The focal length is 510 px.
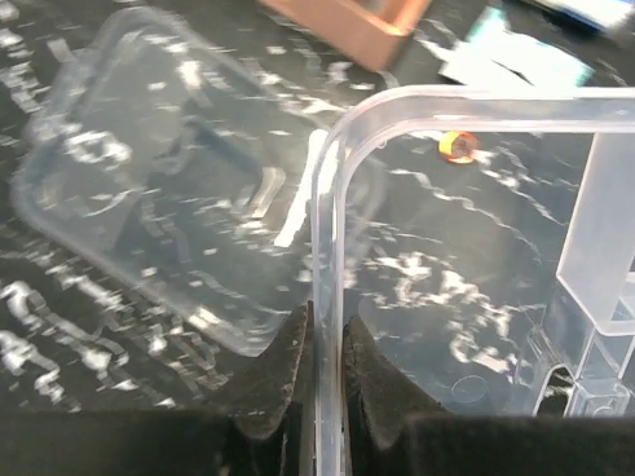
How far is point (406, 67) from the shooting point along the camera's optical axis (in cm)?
37.6

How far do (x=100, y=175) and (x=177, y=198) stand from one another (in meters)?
0.06

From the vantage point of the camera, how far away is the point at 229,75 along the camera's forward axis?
1.233 ft

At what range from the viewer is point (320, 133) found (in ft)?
1.24

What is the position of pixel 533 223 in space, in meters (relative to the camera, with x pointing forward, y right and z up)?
(0.384, 0.166, 0.011)

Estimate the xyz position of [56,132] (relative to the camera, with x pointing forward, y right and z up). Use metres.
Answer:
(0.377, -0.190, 0.077)

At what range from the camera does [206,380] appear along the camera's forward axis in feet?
1.28

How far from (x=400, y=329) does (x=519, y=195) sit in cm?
13.7

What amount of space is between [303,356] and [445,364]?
1.024 feet

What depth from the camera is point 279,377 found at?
3.70 inches

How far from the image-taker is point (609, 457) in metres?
0.03

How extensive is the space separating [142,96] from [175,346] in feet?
0.61

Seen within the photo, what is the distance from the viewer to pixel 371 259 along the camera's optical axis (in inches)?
15.18

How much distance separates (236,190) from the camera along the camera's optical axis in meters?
0.38

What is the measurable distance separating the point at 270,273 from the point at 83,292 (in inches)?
5.59

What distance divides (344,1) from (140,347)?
282 millimetres

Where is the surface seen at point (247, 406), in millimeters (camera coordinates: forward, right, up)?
(80, -11, -27)

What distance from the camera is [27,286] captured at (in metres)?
0.39
